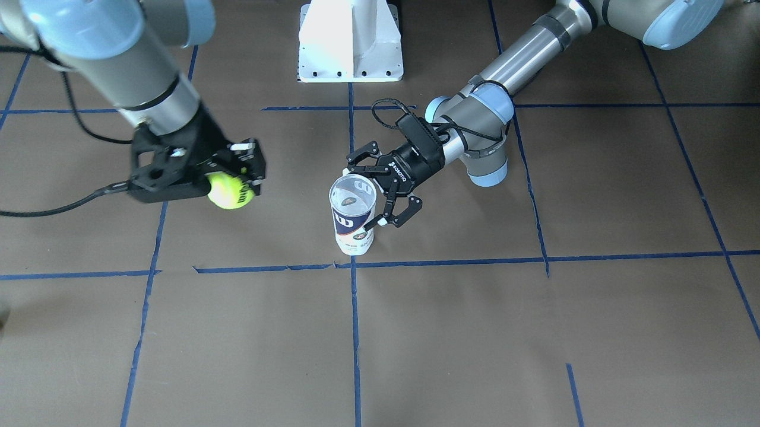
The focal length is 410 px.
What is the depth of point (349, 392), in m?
0.73
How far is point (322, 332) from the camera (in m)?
0.78
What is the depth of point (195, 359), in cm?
75.1
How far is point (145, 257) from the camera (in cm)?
82.1
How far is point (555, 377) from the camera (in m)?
0.76
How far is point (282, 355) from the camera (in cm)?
75.7
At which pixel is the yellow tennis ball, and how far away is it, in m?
(227, 191), 0.569 m
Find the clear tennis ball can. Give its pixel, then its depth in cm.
(353, 197), 75.6 cm
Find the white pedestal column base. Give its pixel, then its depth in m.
(357, 41), 0.991 m
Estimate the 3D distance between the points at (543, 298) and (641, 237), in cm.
27.2
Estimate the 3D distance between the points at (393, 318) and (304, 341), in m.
0.17
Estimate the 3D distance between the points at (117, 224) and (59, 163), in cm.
21.2
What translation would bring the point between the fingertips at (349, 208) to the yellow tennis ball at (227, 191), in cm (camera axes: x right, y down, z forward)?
-15.9, -2.1, -12.2
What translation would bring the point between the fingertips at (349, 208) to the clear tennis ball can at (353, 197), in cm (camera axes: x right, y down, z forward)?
0.3, -2.2, 6.4
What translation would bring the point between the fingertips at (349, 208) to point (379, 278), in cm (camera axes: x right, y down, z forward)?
4.9, 13.8, 13.0
